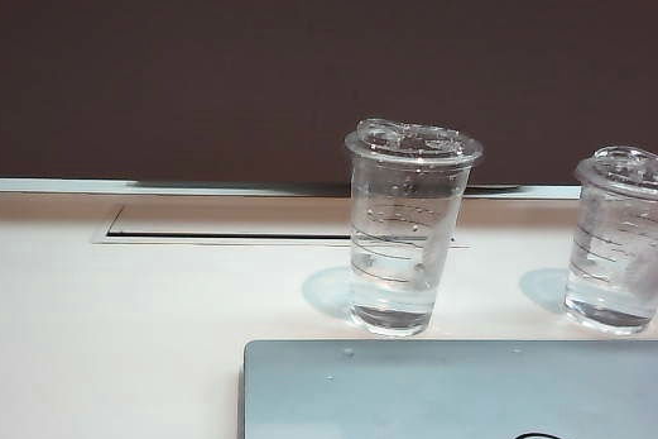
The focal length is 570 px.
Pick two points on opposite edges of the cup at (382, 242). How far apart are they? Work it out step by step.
Physical span ≈ 16.0 cm
Edges: (357, 323), (420, 125)
Span in the image = √((420 − 357)² + (323 − 125)²) = 208 px
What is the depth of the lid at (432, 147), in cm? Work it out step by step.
Physical span ≈ 9.4 cm
Edges: (348, 135), (480, 154)
Span in the image = √((480 − 348)² + (154 − 135)²) = 133 px
Depth = focal length × physical span ÷ span in the image = 570 × 9.4 ÷ 133 = 40.3 cm
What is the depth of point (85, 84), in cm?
66.9
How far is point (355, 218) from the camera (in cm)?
43.2
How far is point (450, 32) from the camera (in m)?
0.645
